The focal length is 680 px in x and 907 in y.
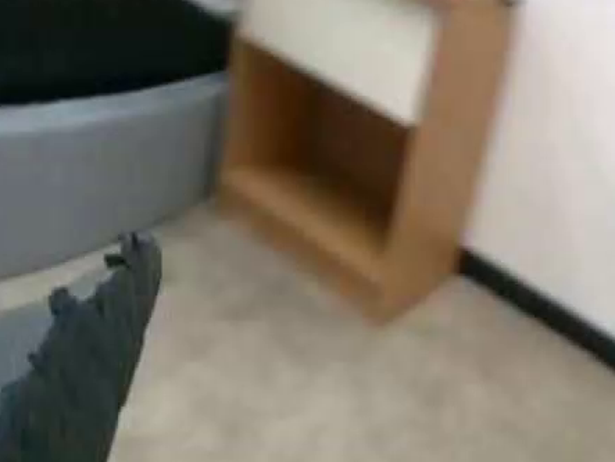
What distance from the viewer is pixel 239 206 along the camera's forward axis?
4.328 ft

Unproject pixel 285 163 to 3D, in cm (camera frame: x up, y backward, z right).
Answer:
(10.6, -144.2, -4.1)

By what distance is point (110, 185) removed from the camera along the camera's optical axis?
3.680 ft

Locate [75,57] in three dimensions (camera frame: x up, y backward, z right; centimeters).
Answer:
(19.2, -105.3, -33.7)

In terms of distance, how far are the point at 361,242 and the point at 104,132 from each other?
0.453 m

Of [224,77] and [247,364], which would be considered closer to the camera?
[247,364]

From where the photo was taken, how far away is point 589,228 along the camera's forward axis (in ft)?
4.048

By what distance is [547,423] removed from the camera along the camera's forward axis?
1.047m

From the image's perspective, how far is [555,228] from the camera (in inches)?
50.13

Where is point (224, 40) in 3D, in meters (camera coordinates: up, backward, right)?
(0.268, -1.312, -0.151)

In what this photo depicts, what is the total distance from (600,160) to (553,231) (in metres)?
0.137

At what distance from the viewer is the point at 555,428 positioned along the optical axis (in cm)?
104.4

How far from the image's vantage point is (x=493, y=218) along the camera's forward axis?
4.429 feet

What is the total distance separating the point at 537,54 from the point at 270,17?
0.506 metres

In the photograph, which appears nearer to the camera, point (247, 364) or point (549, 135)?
point (247, 364)

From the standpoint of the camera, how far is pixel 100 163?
1.093m

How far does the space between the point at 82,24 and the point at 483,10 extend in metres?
0.632

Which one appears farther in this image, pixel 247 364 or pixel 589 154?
pixel 589 154

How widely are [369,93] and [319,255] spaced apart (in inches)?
9.68

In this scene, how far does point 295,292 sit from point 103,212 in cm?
32.5

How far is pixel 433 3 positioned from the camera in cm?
101.3
